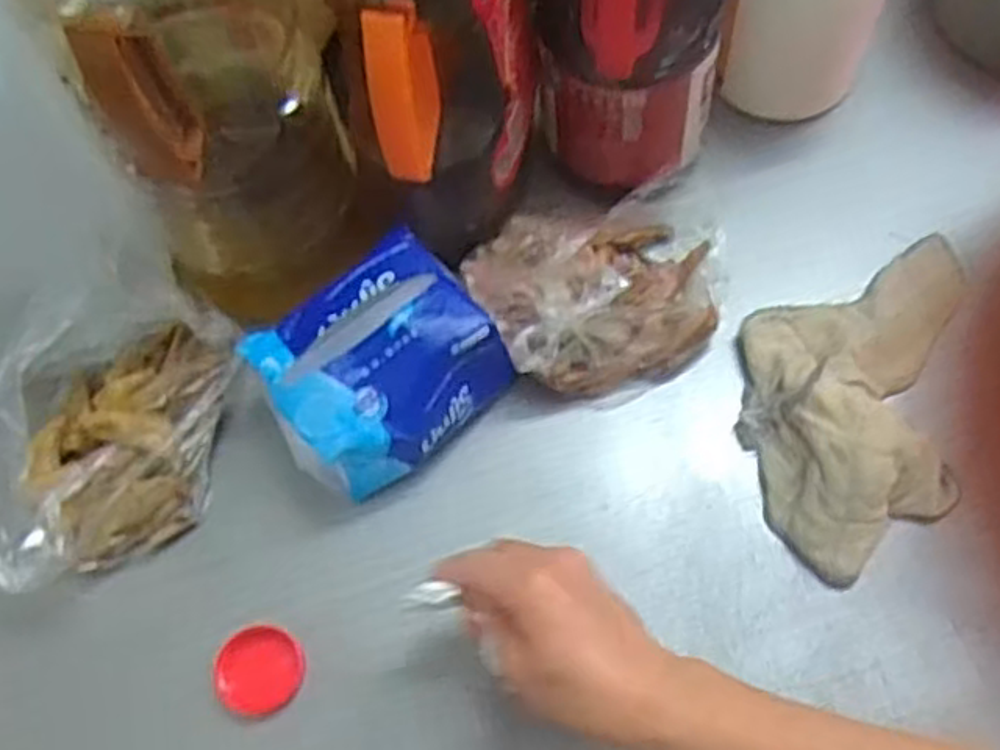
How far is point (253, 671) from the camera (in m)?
0.51
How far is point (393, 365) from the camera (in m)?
0.51
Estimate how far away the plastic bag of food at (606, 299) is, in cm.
58.0
